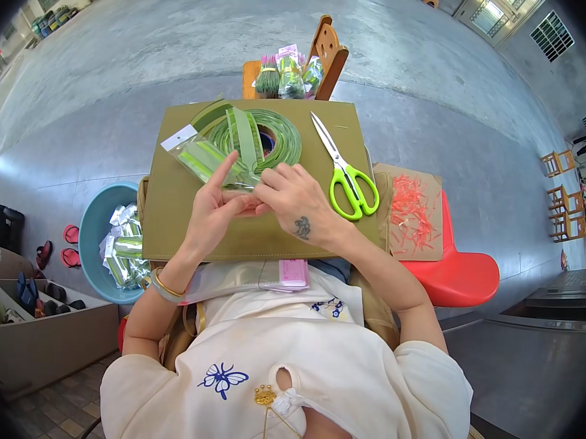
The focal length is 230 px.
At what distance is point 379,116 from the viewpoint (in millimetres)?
1050

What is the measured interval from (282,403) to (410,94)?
1589 mm

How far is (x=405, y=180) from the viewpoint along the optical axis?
63.6 centimetres

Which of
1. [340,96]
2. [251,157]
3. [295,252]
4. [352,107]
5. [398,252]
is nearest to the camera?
[251,157]

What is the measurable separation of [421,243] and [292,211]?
553 mm

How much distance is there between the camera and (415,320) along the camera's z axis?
0.266 metres

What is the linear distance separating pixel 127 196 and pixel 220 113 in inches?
17.25

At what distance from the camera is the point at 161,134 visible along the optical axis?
1.324 ft

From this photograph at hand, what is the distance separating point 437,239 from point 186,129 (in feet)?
2.494

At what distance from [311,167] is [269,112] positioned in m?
0.134

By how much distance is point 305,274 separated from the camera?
34.9cm

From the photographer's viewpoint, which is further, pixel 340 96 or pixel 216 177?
pixel 340 96

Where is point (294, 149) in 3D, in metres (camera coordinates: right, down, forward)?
(0.002, -0.119, 0.371)

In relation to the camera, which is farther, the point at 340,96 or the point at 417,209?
the point at 340,96

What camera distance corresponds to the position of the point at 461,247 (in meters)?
0.981

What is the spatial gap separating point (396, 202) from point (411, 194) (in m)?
0.066

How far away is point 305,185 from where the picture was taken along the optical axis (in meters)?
0.271

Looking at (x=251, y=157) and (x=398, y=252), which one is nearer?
(x=251, y=157)

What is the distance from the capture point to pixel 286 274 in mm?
344

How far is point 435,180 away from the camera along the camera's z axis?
650mm

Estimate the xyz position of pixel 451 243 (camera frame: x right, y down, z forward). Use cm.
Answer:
(54.9, 8.1, 63.4)

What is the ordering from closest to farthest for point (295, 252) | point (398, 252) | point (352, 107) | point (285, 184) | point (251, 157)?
point (285, 184), point (251, 157), point (295, 252), point (352, 107), point (398, 252)

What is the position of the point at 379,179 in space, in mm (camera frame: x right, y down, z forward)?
(184, -85, 449)
